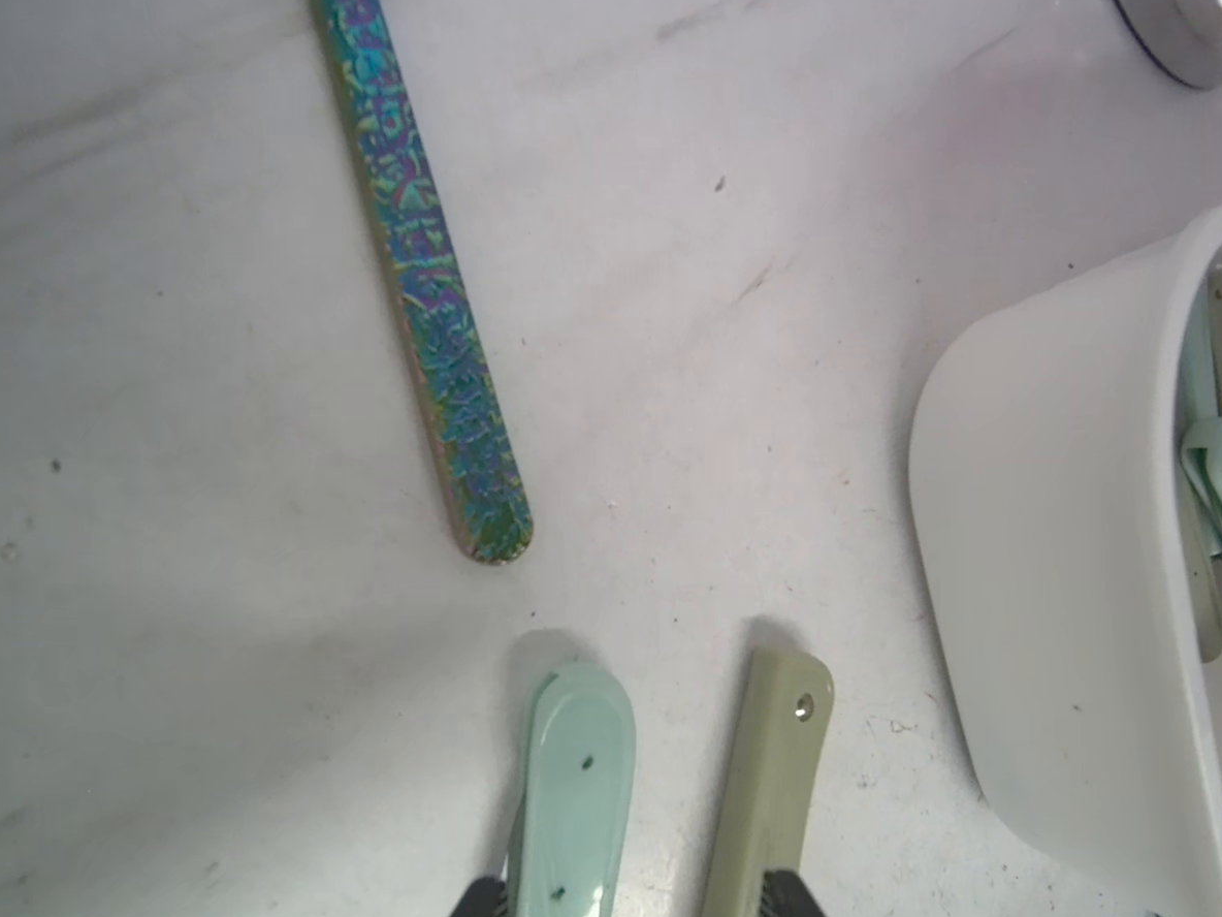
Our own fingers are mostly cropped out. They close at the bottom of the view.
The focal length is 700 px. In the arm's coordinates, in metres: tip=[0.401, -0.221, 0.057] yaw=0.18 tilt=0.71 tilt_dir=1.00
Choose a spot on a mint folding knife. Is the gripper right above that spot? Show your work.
Mint folding knife: pixel (574, 830)
Going straight down, the gripper lands at: (608, 904)
Offset right in the picture ≈ 0.013 m, after correcting for the viewing angle (in raw pixels, the point is left of the landing spot)
Offset up in the picture ≈ -0.005 m, after correcting for the viewing angle (in raw pixels, the point is above the landing spot)
Picture right, in the arm's axes = (cos(yaw), sin(yaw)) = (cos(0.18), sin(0.18)) = (0.984, 0.179)
Picture up, in the arm's axes = (-sin(yaw), cos(yaw)) = (-0.179, 0.984)
Move = offset right × picture right + offset up × picture up = 0.013 × (0.984, 0.179) + (-0.005) × (-0.179, 0.984) = (0.014, -0.003) m
New position = tip + move = (0.401, -0.221) + (0.014, -0.003) = (0.415, -0.224) m
Distance to move = √(0.014² + (-0.003)²) = 0.014 m
Lined up (within 0.02 m)? 0.014 < 0.02, so yes
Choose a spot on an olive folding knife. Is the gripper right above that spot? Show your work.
Olive folding knife: pixel (757, 830)
Going straight down, the gripper lands at: (608, 904)
Offset right in the picture ≈ 0.052 m
Offset up in the picture ≈ -0.010 m, after correcting for the viewing angle (in raw pixels, the point is above the landing spot)
Picture right, in the arm's axes = (cos(yaw), sin(yaw)) = (cos(0.18), sin(0.18)) = (0.984, 0.179)
Picture up, in the arm's axes = (-sin(yaw), cos(yaw)) = (-0.179, 0.984)
Move = offset right × picture right + offset up × picture up = 0.052 × (0.984, 0.179) + (-0.010) × (-0.179, 0.984) = (0.053, -0.001) m
New position = tip + move = (0.401, -0.221) + (0.053, -0.001) = (0.454, -0.222) m
Distance to move = √(0.053² + (-0.001)²) = 0.053 m
Lined up (within 0.02 m)? 0.053 ≥ 0.02, so no
